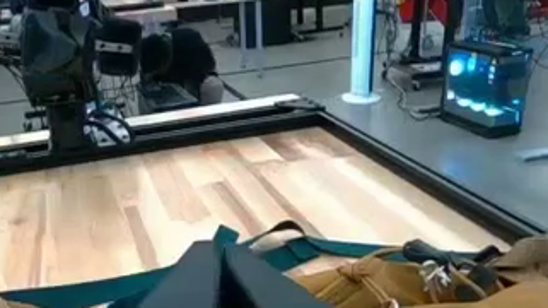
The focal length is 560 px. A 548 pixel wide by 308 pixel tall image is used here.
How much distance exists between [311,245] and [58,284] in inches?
9.22

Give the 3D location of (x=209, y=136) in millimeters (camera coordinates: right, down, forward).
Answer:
(-96, -26, 799)

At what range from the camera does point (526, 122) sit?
3.591 metres

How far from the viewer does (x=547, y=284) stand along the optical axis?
27.7 centimetres

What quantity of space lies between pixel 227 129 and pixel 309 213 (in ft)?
0.858

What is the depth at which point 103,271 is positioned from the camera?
48.6 centimetres

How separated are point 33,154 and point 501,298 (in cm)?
62.3

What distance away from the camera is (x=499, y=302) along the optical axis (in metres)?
0.259

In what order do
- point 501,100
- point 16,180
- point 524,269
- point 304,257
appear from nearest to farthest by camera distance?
1. point 524,269
2. point 304,257
3. point 16,180
4. point 501,100

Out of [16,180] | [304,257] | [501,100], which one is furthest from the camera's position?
[501,100]

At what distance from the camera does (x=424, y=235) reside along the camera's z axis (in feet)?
1.782

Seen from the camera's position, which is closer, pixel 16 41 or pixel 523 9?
pixel 16 41

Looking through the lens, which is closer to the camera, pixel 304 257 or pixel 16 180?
pixel 304 257

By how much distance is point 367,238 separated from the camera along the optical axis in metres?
0.538

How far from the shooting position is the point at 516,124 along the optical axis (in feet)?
11.330

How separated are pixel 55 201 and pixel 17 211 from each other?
4.5 centimetres

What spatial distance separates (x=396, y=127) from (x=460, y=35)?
0.701 meters

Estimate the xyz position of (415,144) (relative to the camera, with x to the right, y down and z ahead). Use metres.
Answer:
(0.782, -0.049, 3.347)

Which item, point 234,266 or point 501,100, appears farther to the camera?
point 501,100

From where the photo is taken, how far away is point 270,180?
671 mm

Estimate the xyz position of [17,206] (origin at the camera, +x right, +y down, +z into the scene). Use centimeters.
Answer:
(-30.2, 6.2, 61.1)

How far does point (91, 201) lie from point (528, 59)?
3.266m

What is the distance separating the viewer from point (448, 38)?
371.7cm
